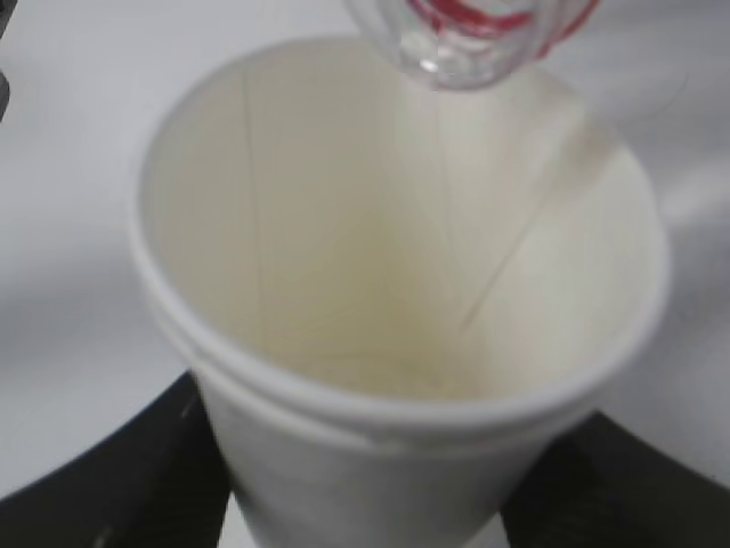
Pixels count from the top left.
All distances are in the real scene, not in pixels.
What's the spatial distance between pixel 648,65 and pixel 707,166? ~2.4 in.
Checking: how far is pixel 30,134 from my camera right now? ~12.2 in.
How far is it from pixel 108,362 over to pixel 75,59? ~8.6 in.
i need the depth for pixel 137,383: ~8.3 in.
